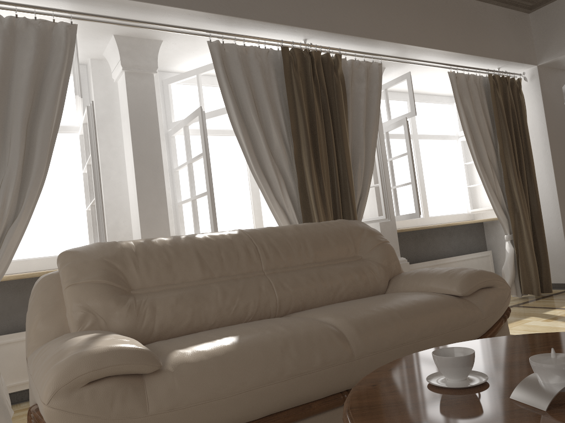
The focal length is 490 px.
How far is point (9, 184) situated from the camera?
255cm

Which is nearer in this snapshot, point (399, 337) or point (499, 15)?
point (399, 337)

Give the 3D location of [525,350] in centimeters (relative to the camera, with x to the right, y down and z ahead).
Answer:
(72, 41, 145)

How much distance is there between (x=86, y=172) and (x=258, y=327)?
85.4 inches

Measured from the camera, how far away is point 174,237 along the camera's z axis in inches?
93.2

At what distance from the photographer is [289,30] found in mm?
3488

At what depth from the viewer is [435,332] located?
209cm

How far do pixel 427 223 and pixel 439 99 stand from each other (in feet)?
4.93

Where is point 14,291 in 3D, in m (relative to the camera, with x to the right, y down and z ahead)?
(-1.72, 0.52, 3.14)

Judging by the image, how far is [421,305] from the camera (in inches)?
84.8

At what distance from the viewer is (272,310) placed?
2.31 m

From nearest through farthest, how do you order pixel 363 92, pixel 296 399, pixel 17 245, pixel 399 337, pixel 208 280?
1. pixel 296 399
2. pixel 399 337
3. pixel 208 280
4. pixel 17 245
5. pixel 363 92

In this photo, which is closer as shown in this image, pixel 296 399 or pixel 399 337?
pixel 296 399

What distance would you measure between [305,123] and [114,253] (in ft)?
5.87

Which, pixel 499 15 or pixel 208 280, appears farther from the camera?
pixel 499 15

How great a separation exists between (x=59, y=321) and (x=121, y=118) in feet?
6.18

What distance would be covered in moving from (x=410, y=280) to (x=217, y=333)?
1.17m

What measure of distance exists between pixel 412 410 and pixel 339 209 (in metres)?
2.57

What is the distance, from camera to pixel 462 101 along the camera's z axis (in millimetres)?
4651

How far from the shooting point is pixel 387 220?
4.19m

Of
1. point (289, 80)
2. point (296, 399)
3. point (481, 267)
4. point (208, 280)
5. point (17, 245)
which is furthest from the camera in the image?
point (481, 267)

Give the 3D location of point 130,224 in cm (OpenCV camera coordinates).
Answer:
(-111, 10, 358)

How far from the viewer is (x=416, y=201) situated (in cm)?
435
